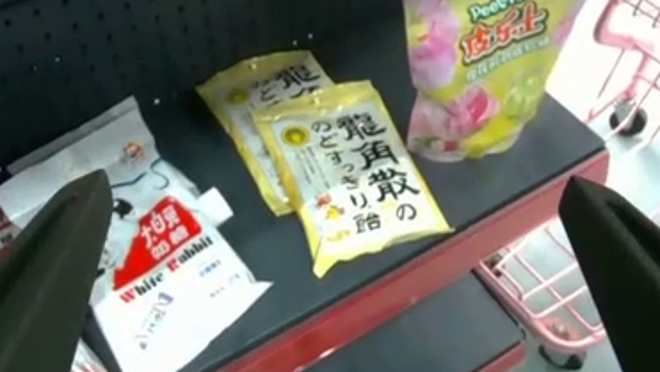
dist the pink-and-green pouch at pixel (493,41) to the spot at pixel (326,118): 166 millimetres
estimated 3D distance, the white packet at pixel (155,246) to the spot at pixel (634,169): 1047 millimetres
the spot at pixel (207,45) distance from viewpoint: 591 millimetres
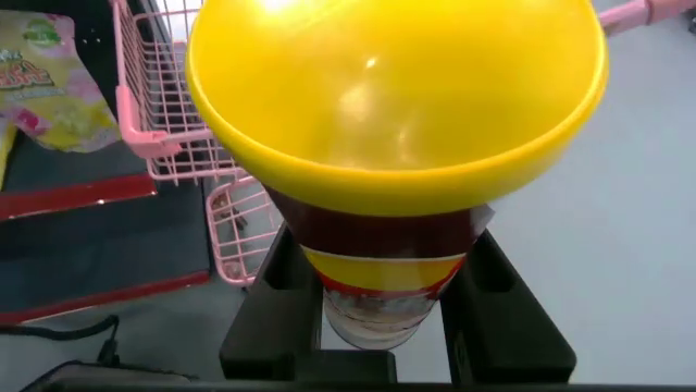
dist the spot at pixel (65,185) to the spot at pixel (511,222): 1186 millimetres
estimated 3D distance, the spot at pixel (111,222) to the spot at pixel (645,193): 1772 millimetres
the spot at pixel (511,222) distance from viewpoint: 1198 millimetres
